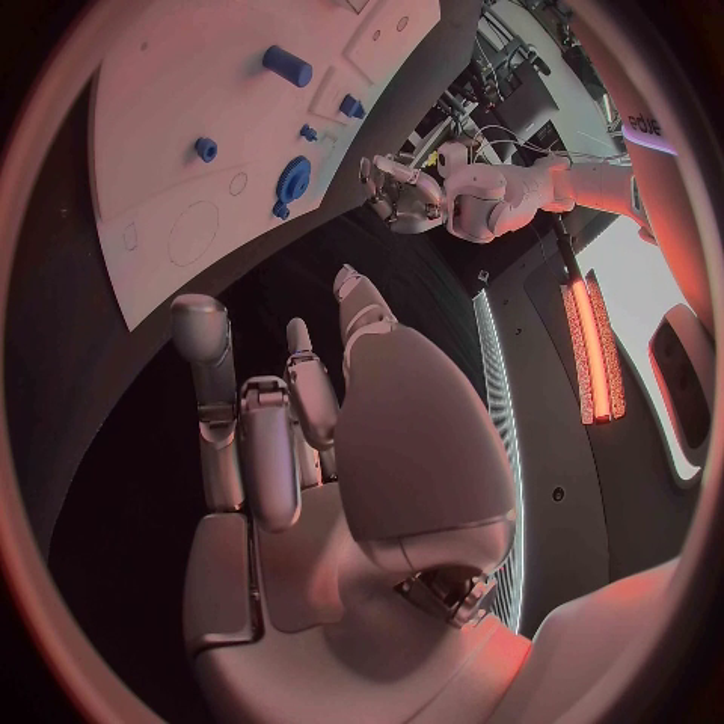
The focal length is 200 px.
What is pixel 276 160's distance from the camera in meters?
0.19

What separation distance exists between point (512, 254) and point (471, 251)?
0.63m

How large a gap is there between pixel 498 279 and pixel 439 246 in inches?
39.40

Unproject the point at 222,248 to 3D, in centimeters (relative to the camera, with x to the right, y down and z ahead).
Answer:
(-17.2, -11.6, 21.2)

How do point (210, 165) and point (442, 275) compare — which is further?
point (442, 275)

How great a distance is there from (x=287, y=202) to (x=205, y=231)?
127 millimetres

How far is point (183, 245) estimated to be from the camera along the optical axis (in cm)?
14.8

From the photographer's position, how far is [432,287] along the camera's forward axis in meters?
1.92

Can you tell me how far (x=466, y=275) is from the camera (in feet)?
9.06

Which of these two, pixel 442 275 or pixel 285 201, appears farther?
pixel 442 275

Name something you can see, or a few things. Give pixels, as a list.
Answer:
- board (150, 227)

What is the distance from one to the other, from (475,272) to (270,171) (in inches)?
129.33

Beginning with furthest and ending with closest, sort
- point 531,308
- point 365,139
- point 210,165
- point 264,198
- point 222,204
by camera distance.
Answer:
point 531,308 → point 365,139 → point 264,198 → point 222,204 → point 210,165

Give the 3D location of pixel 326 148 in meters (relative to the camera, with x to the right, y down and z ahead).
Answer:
(-0.048, -0.273, 0.256)

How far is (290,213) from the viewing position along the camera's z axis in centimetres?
32.1

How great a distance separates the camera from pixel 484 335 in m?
2.41

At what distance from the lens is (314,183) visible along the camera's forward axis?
0.31m

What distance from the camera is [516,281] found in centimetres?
218.1
